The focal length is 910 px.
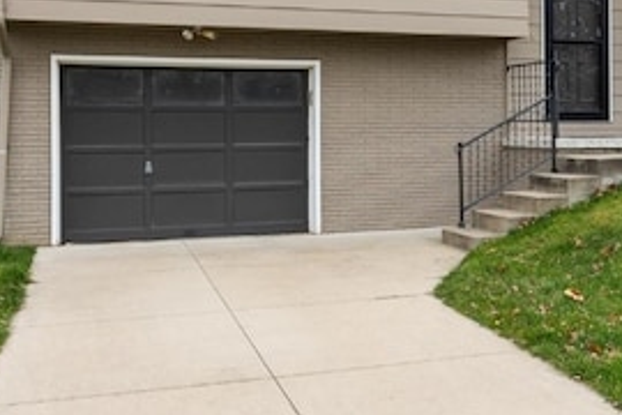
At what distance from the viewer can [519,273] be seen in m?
7.43

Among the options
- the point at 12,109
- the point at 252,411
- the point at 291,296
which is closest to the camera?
the point at 252,411

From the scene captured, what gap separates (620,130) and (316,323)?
6720mm

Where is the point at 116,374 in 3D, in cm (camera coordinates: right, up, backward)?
(-109, -95, -556)

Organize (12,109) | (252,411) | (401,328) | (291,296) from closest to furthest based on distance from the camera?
(252,411)
(401,328)
(291,296)
(12,109)

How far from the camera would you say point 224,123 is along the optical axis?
1089 cm

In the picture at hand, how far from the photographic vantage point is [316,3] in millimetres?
9974

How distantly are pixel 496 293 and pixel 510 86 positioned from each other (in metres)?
5.03

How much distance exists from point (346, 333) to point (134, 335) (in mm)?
1423

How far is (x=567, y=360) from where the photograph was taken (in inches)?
206

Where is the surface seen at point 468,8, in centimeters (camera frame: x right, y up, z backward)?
(184, 233, -1034)

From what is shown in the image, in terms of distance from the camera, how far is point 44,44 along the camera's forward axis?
10.2 metres

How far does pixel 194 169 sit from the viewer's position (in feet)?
35.7

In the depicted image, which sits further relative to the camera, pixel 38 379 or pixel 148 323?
pixel 148 323

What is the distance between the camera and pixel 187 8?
9.73 m

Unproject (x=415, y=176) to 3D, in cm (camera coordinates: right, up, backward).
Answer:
(130, 38, -1112)

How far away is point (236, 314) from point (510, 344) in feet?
7.03

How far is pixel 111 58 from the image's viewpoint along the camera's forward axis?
34.0ft

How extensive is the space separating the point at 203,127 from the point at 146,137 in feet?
2.11

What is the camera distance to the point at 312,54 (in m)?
10.8

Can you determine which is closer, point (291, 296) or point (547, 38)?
point (291, 296)

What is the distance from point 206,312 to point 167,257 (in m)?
2.60

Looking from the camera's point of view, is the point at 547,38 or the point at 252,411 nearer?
the point at 252,411
